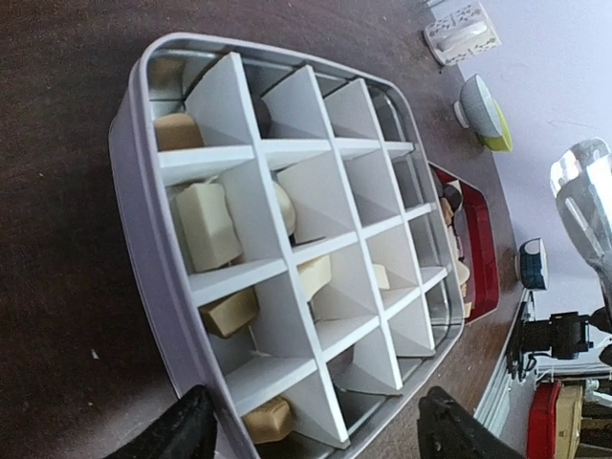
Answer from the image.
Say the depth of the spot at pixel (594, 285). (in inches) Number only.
21.5

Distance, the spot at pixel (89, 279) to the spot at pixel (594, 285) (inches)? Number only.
34.1

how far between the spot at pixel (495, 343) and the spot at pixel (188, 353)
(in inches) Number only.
18.9

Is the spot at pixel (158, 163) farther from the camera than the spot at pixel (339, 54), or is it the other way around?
spot at pixel (339, 54)

